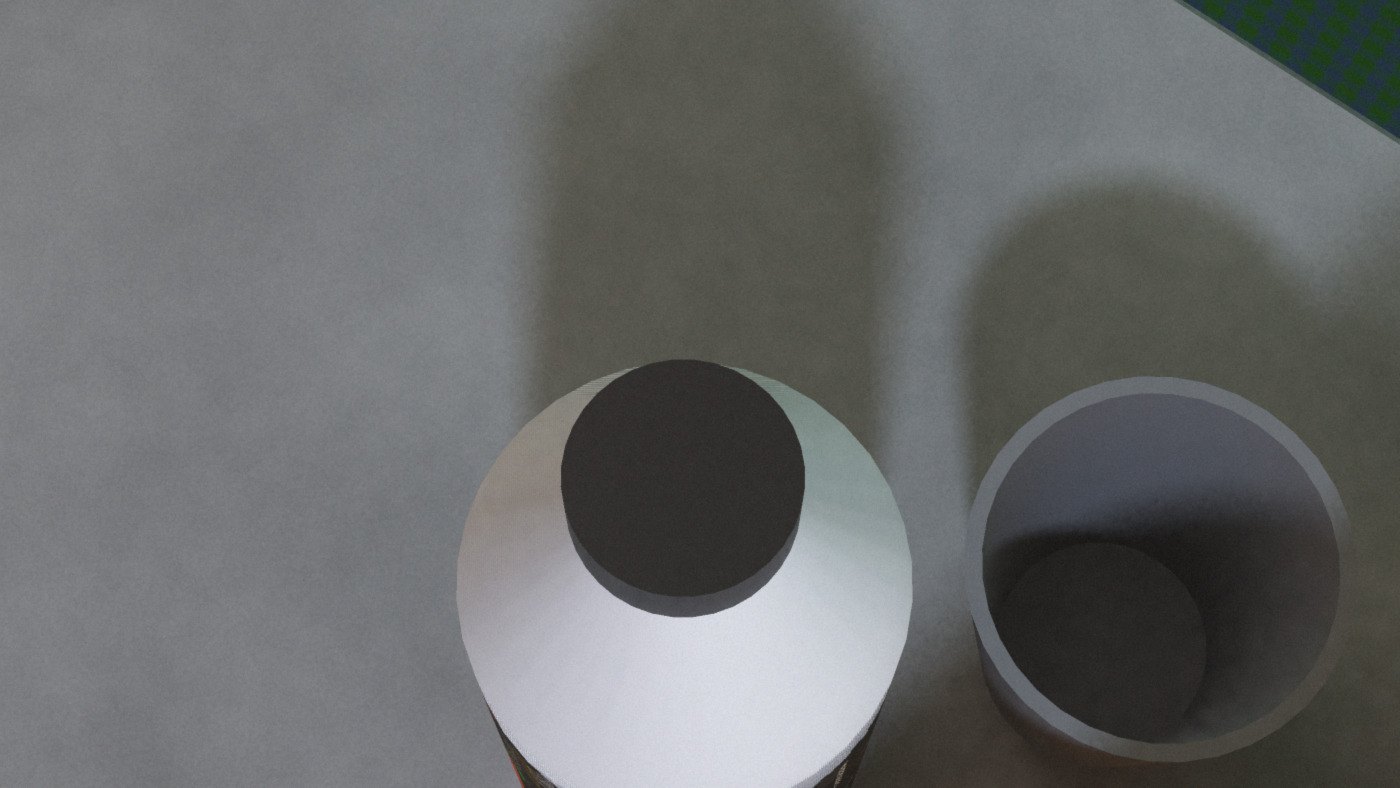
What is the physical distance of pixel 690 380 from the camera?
356mm

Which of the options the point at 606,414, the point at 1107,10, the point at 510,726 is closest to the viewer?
the point at 606,414

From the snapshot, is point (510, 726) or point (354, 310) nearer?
point (510, 726)

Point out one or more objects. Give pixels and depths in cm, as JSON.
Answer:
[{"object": "bottle", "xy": [684, 586], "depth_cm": 34.9}]

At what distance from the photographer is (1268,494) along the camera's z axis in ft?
1.653

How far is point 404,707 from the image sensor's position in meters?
0.554

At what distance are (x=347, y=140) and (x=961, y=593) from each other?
0.154m

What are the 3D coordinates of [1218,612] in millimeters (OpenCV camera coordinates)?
(98, 41, 545)

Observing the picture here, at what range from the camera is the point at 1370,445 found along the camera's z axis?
56.8 centimetres

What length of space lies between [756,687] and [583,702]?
2.4cm

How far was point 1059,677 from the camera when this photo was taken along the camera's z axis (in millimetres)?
551

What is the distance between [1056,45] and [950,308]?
0.200ft

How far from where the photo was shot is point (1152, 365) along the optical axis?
57.2cm

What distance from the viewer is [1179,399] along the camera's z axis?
49.2cm

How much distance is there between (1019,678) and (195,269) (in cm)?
19.7

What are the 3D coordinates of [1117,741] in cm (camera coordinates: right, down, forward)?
(6.9, 5.7, 47.5)

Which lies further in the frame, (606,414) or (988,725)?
(988,725)

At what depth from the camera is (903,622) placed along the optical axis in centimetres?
41.0
